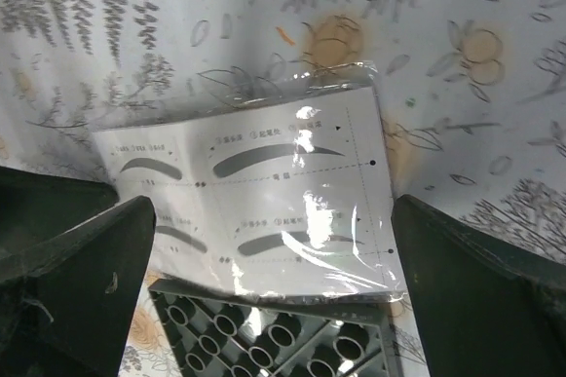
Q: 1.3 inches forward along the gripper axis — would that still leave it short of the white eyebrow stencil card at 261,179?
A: no
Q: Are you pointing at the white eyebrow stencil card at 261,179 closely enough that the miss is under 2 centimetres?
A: yes
